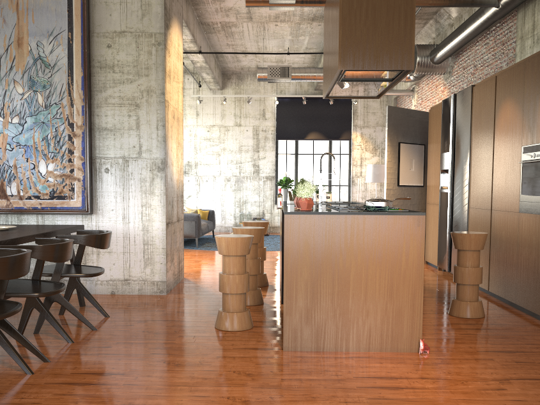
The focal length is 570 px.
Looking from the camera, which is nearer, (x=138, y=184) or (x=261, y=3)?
(x=138, y=184)

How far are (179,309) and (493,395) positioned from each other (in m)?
3.86

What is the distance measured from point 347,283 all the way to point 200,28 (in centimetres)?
1001

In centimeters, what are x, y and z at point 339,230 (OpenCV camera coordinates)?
(62, 25, 502)

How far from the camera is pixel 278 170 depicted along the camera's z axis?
18.9 meters

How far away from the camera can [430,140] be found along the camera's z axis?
430 inches

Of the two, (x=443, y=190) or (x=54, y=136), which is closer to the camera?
(x=54, y=136)

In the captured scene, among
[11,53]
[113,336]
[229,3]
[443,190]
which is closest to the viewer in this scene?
[113,336]

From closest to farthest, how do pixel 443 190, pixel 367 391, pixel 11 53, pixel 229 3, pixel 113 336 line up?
1. pixel 367 391
2. pixel 113 336
3. pixel 11 53
4. pixel 443 190
5. pixel 229 3

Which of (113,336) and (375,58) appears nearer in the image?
(375,58)

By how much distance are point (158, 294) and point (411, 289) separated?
3.89 m

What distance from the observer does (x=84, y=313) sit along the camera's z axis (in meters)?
6.48

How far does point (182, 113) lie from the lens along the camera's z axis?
356 inches

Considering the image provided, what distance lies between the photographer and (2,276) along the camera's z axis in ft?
12.6

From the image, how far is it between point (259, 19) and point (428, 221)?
5945 millimetres

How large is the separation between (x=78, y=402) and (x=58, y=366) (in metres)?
0.89

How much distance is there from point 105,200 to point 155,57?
2037 mm

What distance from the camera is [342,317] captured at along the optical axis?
5042 mm

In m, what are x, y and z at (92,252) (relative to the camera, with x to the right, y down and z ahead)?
(-2.42, 0.69, 7.69)

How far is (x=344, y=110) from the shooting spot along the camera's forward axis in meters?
18.7

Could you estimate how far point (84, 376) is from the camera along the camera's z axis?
4.31 meters

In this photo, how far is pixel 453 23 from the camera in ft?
40.3

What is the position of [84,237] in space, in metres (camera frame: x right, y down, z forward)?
(-1.88, 0.35, 5.69)
